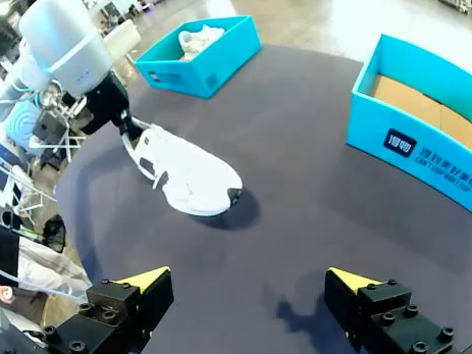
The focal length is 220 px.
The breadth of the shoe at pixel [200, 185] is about 10 cm.
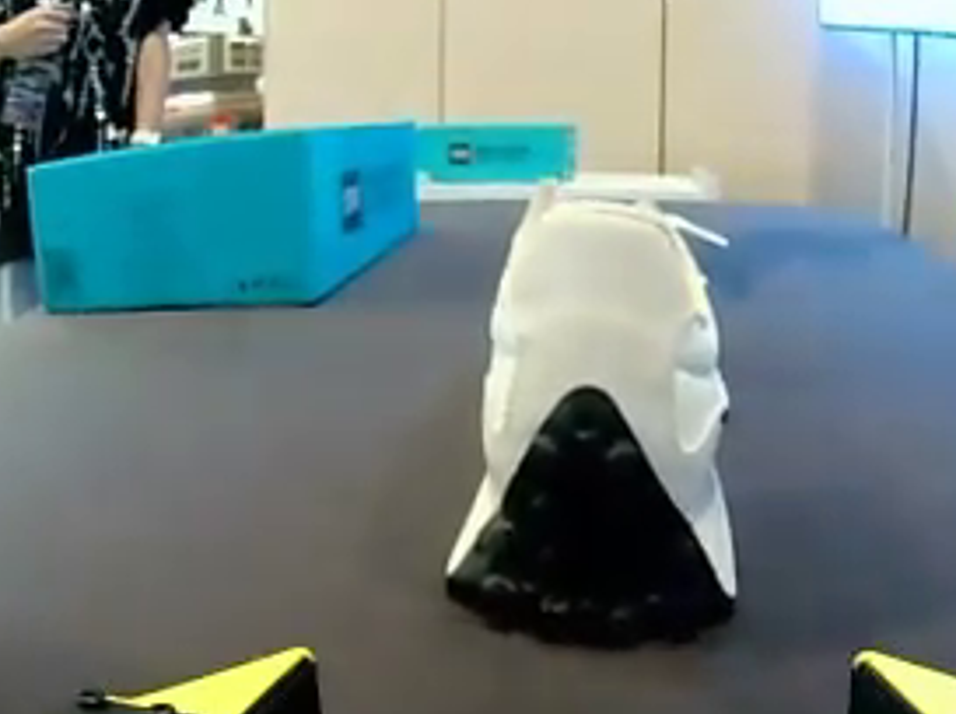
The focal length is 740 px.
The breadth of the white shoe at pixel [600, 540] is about 7 cm.
